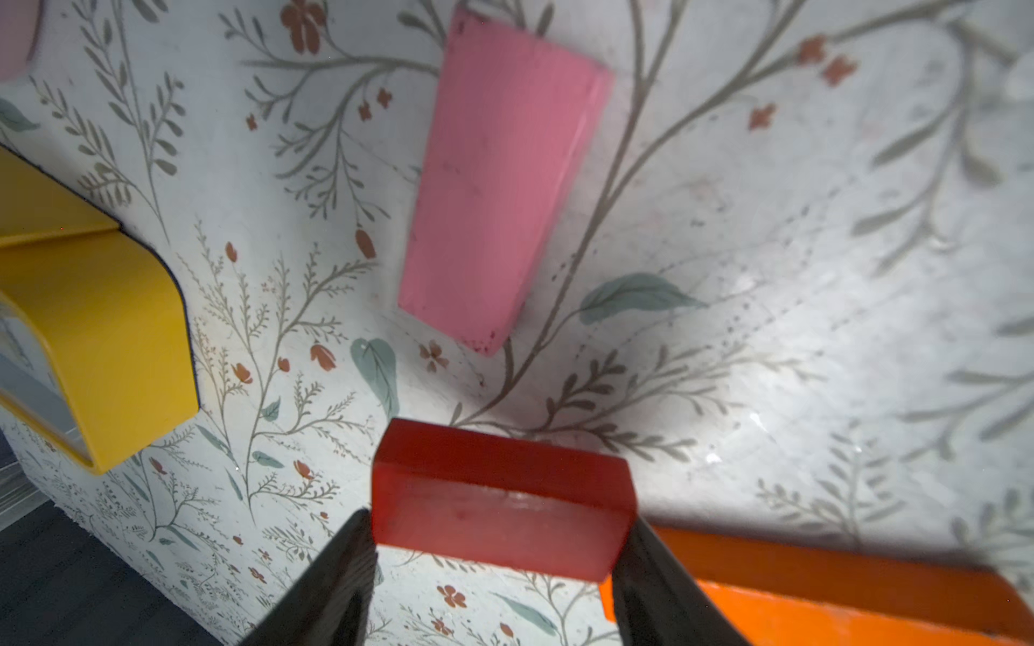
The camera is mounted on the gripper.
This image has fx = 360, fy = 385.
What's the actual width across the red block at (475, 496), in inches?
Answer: Probably around 1.2 in.
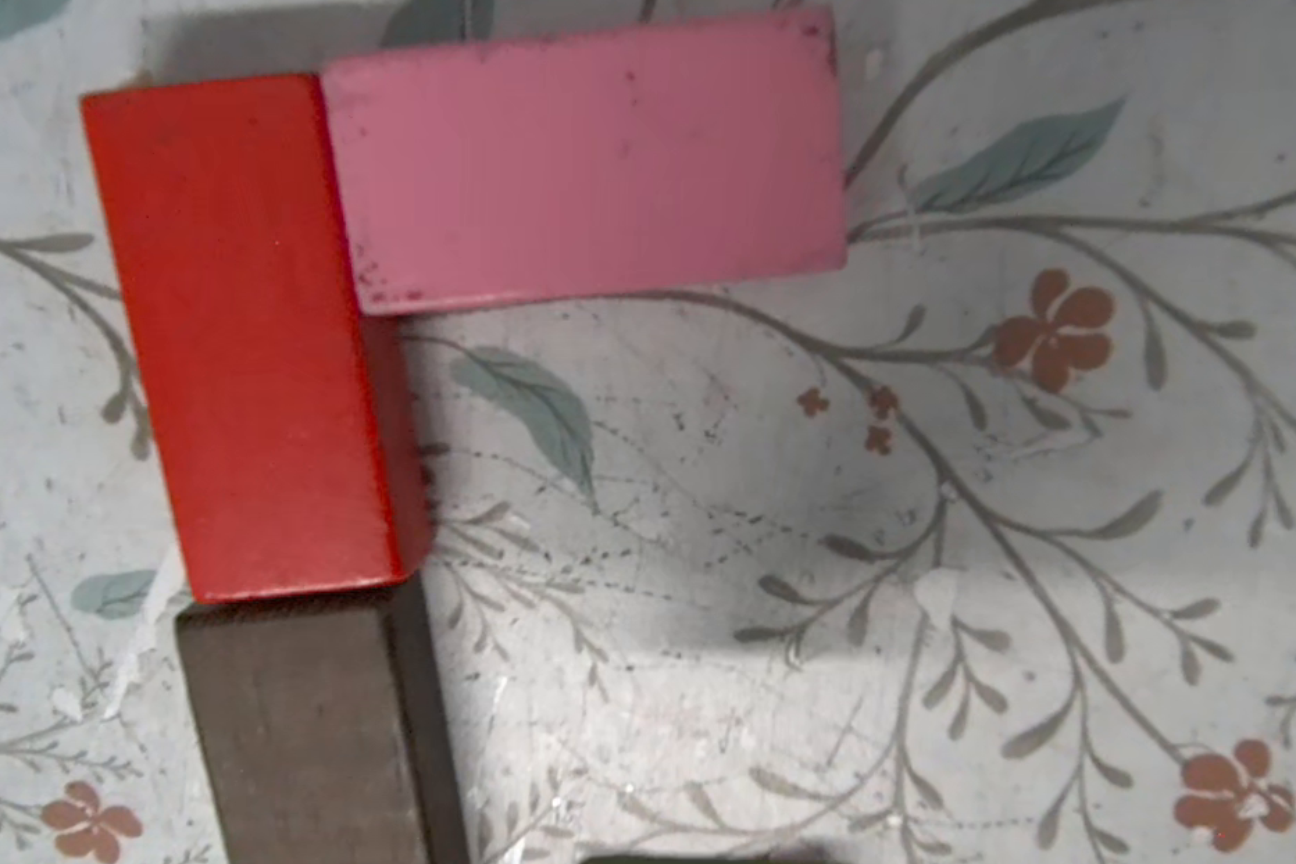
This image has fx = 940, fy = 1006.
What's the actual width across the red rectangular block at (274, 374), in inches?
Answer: Probably around 1.1 in.
